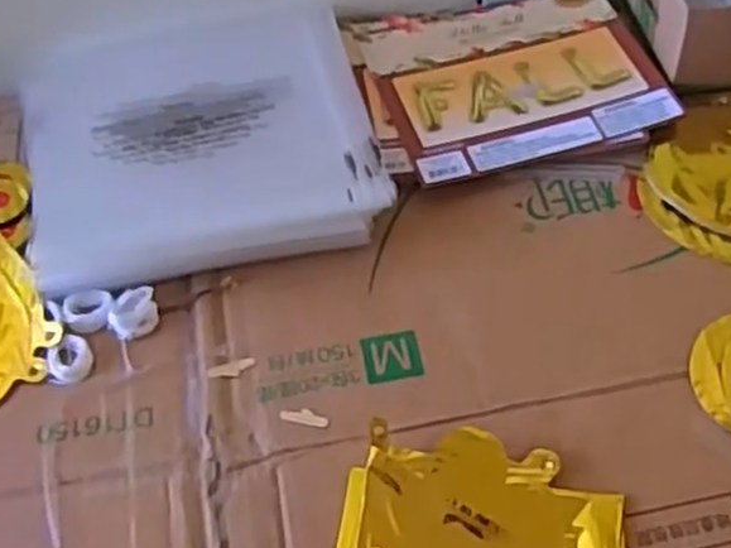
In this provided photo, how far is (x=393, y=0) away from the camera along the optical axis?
0.73m

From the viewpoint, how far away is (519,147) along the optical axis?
24.77 inches

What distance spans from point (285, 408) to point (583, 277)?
20.3 centimetres

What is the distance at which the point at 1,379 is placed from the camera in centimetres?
54.9

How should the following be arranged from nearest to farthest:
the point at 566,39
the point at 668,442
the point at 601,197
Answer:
the point at 668,442 → the point at 601,197 → the point at 566,39

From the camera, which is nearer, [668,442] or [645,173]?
[668,442]

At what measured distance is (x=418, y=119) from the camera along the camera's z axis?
0.65 metres

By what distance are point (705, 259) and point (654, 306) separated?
50mm

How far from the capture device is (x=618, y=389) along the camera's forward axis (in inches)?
20.34

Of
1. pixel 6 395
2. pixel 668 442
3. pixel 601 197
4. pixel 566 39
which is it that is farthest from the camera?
pixel 566 39

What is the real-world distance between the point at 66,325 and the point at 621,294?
0.34m

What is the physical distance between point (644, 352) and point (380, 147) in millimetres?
224

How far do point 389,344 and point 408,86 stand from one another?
0.696 ft

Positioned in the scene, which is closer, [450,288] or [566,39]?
[450,288]

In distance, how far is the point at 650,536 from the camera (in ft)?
1.53

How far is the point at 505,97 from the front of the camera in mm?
659

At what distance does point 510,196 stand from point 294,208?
14.3cm

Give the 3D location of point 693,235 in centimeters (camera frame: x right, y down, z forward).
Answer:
(21.3, -2.5, 58.6)

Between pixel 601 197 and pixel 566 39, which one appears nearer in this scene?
pixel 601 197

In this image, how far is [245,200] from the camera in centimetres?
60.3

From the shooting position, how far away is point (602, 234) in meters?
0.59

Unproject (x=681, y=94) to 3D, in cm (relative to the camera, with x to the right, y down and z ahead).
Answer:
(22.5, -12.8, 65.1)

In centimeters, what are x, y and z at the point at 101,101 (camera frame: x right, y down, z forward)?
(-18.0, -11.7, 66.3)
